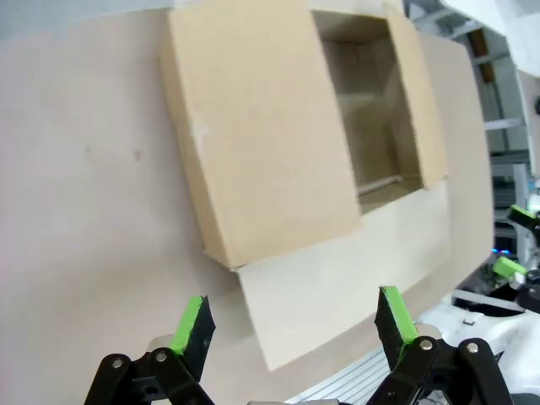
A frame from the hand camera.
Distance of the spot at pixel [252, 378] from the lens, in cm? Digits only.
39.8
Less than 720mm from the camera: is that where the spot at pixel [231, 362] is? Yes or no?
yes
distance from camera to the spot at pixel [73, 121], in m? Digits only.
0.287
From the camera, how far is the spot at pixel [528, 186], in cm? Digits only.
118.9
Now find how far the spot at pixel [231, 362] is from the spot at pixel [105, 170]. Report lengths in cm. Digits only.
29.7
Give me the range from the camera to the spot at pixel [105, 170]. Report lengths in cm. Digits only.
30.8
